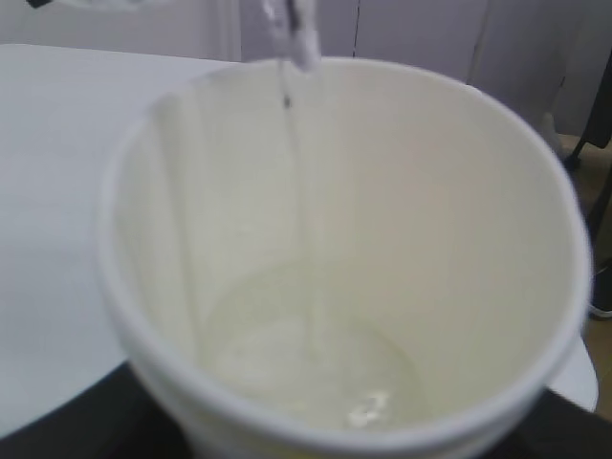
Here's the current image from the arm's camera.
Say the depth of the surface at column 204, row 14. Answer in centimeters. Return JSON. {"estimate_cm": 102.7}
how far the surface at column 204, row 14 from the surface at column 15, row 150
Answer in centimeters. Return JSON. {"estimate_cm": 73.7}
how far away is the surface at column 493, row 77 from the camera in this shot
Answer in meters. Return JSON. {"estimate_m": 1.478}
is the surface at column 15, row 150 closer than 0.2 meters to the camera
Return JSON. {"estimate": false}
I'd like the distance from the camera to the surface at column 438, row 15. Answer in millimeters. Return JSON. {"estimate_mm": 1330}
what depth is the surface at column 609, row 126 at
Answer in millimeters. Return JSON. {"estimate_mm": 1041}
